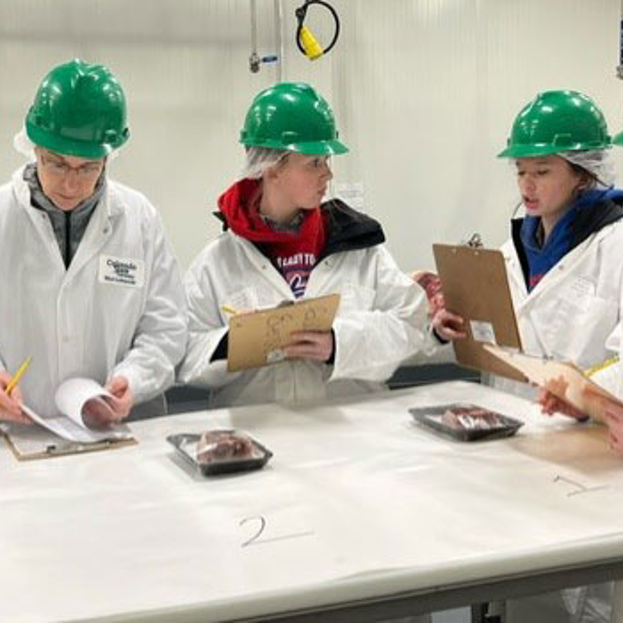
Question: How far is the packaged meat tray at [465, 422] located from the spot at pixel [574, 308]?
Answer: ~2.0 feet

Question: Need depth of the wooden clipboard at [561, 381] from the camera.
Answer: ~5.9 feet

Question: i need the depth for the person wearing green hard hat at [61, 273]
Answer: ~6.8 feet

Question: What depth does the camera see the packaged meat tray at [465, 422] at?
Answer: ~6.0 feet

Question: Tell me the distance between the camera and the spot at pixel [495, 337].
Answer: ~6.7 feet

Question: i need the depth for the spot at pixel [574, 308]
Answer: ~7.5 feet

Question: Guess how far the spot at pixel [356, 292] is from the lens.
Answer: ~7.3 feet

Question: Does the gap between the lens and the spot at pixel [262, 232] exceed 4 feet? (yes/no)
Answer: yes

